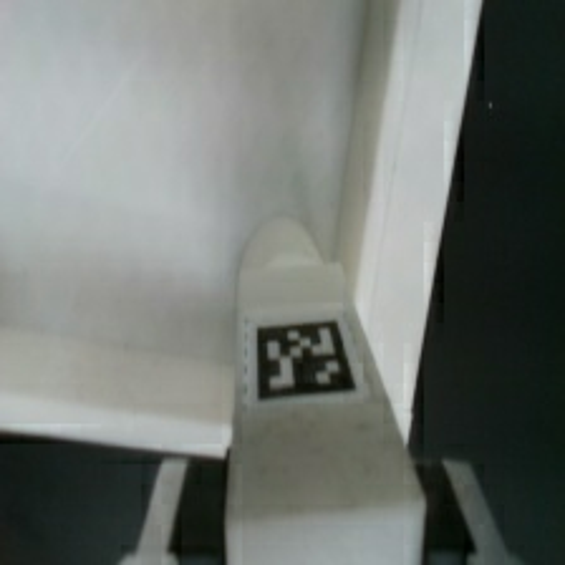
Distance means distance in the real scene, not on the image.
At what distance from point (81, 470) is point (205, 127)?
0.288ft

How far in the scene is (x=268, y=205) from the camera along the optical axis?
0.473ft

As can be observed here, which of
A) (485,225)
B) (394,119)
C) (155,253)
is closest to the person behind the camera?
(394,119)

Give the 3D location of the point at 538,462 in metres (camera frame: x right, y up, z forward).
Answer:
(0.120, -0.050, 0.191)

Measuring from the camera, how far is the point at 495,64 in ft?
0.499

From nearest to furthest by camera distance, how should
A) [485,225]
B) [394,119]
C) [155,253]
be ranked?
[394,119], [155,253], [485,225]

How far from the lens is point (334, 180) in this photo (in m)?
0.145

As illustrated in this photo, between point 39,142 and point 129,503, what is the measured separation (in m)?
0.082

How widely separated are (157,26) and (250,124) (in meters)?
0.034

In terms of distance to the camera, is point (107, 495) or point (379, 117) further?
point (107, 495)

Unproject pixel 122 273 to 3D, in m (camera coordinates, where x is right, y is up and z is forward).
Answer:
(-0.057, 0.001, 0.140)

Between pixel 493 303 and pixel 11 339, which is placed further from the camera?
pixel 493 303

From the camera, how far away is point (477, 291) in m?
0.168

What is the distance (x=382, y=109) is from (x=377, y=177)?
0.037 feet

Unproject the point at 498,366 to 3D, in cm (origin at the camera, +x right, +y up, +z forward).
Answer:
(9.3, -2.2, 17.6)

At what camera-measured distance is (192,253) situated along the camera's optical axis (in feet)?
0.469

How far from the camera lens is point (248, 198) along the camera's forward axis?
0.143m

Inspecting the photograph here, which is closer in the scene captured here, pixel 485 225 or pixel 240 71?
pixel 240 71

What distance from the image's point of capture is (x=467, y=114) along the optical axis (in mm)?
153

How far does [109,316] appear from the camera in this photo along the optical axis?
0.464 ft

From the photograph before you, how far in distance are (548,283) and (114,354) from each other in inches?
7.02

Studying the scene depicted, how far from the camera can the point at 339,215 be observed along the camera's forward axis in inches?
5.68
